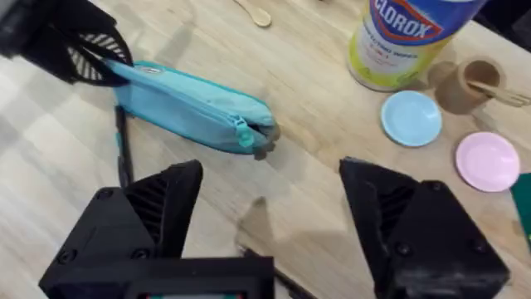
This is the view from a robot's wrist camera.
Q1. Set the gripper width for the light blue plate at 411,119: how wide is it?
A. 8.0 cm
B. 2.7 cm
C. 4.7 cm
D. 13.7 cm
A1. A

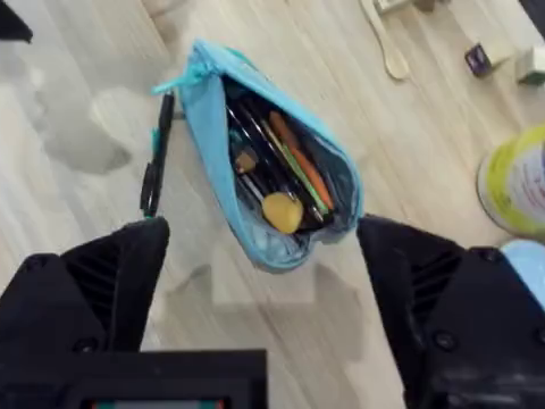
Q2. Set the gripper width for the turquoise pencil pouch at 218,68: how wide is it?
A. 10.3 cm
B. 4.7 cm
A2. A

